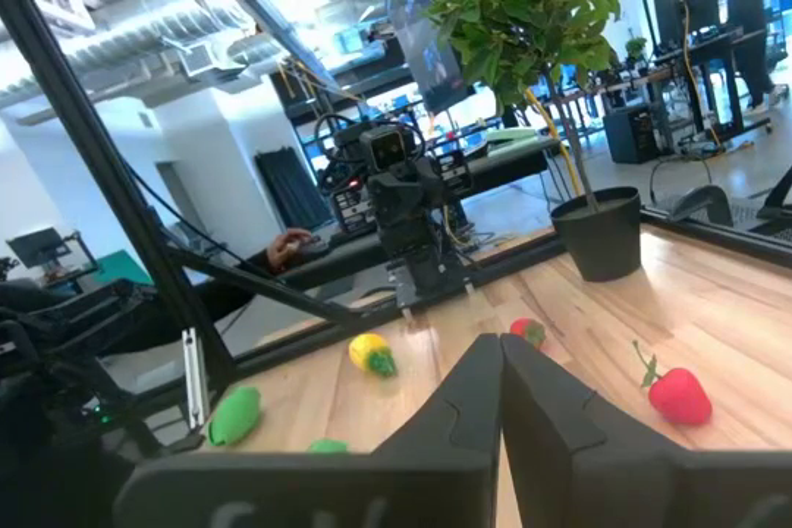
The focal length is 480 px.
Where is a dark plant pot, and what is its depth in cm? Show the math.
Location: (599, 233)
Edges: (564, 245), (638, 226)
Apparent span = √((638 - 564)² + (245 - 226)²) = 76 px
Actual span ≈ 9.4 cm
Distance from the camera = focal length × actual span / apparent span = 480 × 9.4 / 76 = 59.4 cm
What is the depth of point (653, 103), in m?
4.984
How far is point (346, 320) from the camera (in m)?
0.766
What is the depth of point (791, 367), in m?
0.367
